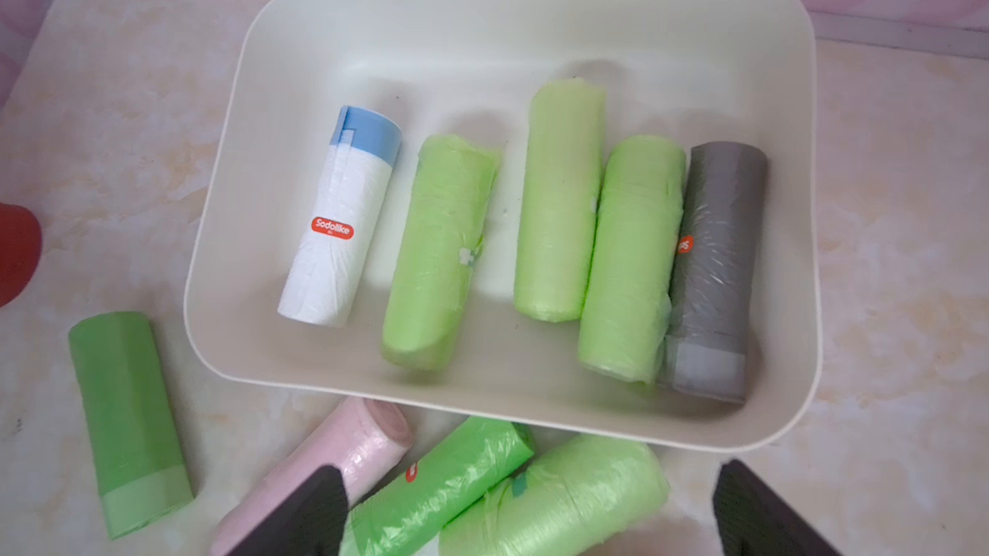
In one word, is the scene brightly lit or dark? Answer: Bright
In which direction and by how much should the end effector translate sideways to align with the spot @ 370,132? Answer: 11.0 cm to the left
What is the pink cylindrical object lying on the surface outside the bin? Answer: It looks like a roll of pink plastic bags.
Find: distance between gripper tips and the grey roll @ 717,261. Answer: 19.9 cm
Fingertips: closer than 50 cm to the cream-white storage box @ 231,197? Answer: Yes
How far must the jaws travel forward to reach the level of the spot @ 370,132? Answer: 23.9 cm
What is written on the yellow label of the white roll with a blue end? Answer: The label on that roll is red-orange rather than yellow, and it appears to read "Sodolike".
